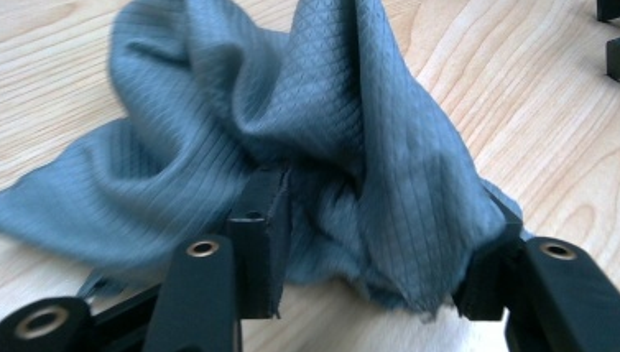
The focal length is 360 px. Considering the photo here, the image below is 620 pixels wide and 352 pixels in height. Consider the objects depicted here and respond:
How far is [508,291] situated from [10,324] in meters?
0.088

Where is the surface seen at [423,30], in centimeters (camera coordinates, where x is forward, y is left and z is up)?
(19.9, -6.5, 8.3)

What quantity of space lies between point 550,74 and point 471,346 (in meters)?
0.162

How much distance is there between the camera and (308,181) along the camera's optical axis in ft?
0.329

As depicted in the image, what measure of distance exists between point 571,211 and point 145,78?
164 mm

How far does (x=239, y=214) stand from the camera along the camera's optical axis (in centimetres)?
7.3

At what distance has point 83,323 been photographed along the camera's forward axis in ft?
0.180

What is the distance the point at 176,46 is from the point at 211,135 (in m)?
0.029

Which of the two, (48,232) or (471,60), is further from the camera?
(471,60)

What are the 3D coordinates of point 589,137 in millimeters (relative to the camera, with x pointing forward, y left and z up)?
(169, -138, 19)

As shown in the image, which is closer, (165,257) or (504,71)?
(165,257)

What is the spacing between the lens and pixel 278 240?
0.260ft

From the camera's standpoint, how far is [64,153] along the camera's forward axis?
99 millimetres

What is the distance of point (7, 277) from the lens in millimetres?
103

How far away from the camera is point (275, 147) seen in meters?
0.094

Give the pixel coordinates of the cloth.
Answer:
[328, 120]

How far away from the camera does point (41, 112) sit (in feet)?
0.440
